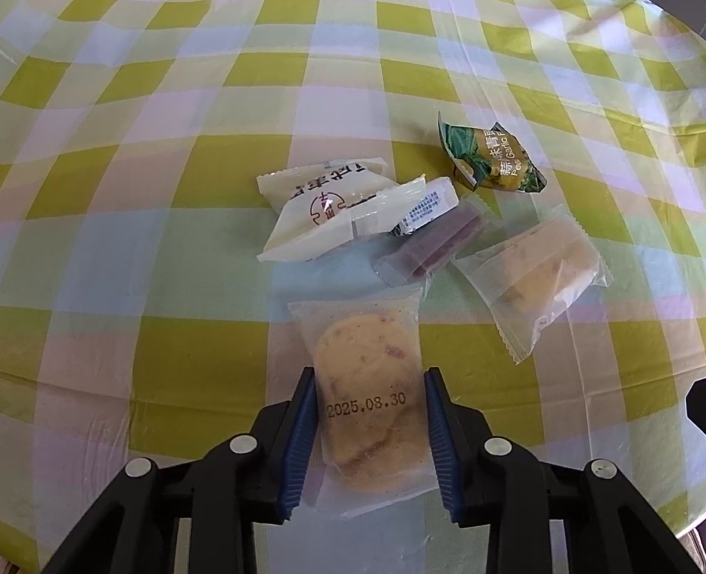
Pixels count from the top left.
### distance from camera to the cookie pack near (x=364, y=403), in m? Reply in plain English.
The estimated depth of the cookie pack near (x=364, y=403) from the camera is 0.110 metres.

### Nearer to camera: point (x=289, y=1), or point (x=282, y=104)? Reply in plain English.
Comparing how far point (x=289, y=1) and point (x=282, y=104) are from the camera, the nearer is point (x=282, y=104).

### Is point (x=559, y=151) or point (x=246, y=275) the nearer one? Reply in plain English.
From the camera's viewpoint, the closer of point (x=559, y=151) and point (x=246, y=275) is point (x=246, y=275).

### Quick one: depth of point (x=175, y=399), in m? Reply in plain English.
The depth at point (x=175, y=399) is 0.121 metres.

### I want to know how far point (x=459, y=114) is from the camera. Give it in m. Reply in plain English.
The z-distance from the camera to point (x=459, y=114) is 0.221 metres.

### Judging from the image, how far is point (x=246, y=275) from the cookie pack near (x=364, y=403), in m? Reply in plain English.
The Euclidean distance from point (x=246, y=275) to the cookie pack near (x=364, y=403) measures 0.074 metres.

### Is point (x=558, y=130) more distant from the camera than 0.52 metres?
no

